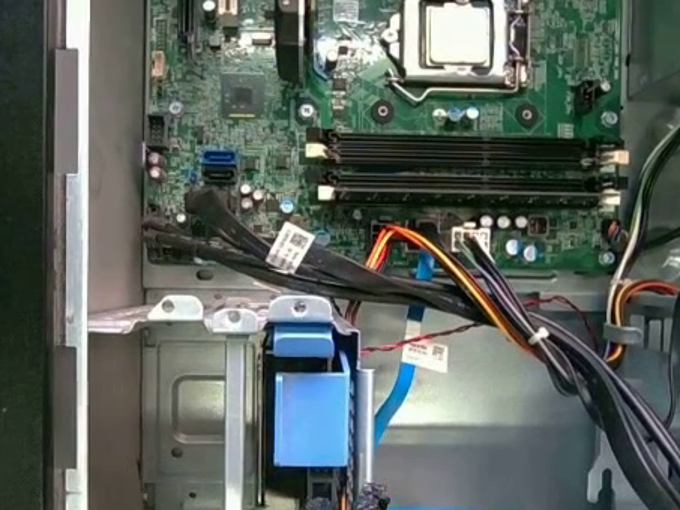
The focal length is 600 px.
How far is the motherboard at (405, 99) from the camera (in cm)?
30.8
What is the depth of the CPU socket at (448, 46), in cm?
30.8
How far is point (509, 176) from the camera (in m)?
0.299
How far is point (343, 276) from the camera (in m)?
0.240
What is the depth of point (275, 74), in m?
0.301
